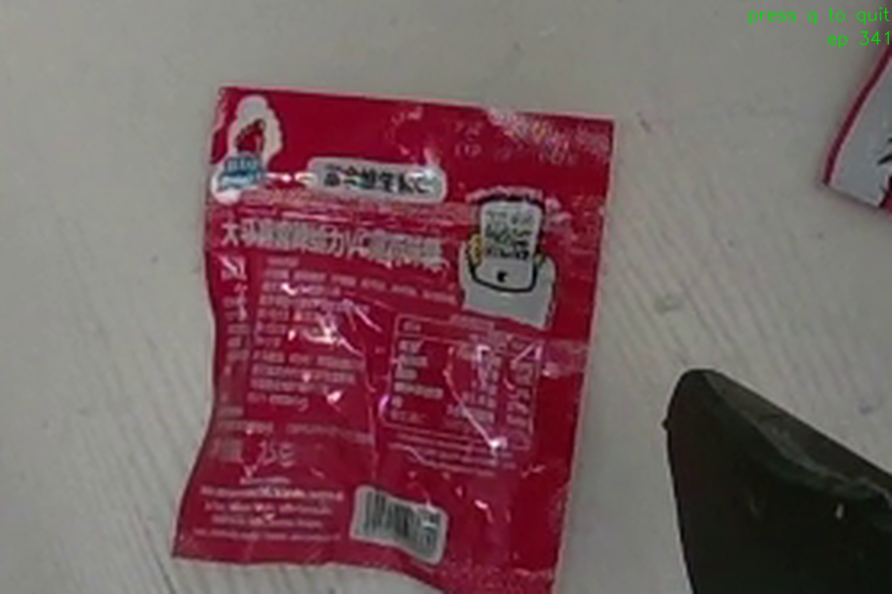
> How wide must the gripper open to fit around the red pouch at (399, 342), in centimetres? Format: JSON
{"value_cm": 8.2}
